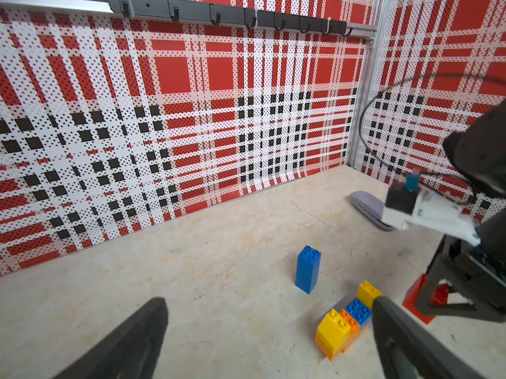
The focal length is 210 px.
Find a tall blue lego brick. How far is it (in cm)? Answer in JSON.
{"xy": [309, 258], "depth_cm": 37.7}
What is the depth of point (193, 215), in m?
0.611
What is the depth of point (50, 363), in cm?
31.1
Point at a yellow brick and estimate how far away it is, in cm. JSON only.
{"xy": [334, 329], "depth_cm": 29.3}
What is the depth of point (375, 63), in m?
0.787
